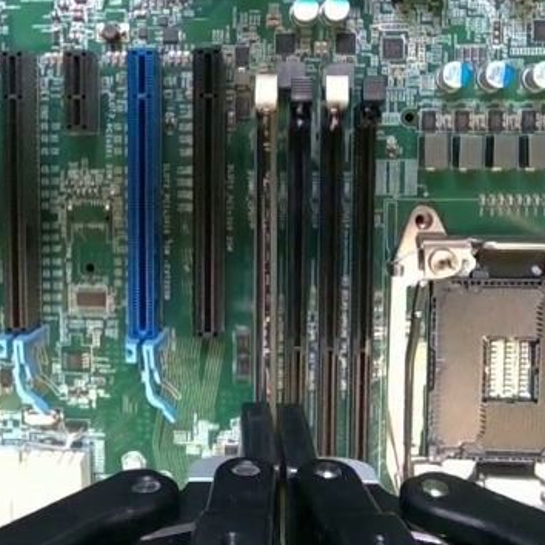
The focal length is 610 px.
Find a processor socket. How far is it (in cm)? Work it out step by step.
Location: (504, 356)
Edges: (511, 458), (514, 281)
Span in pixels = √((514 - 511)² + (458 - 281)²) = 177 px
Real span ≈ 5.7 cm
Depth = focal length · real span / span in pixels = 610 · 5.7 / 177 = 19.6 cm
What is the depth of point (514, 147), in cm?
18.4
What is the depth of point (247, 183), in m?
0.20
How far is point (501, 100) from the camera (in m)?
0.19
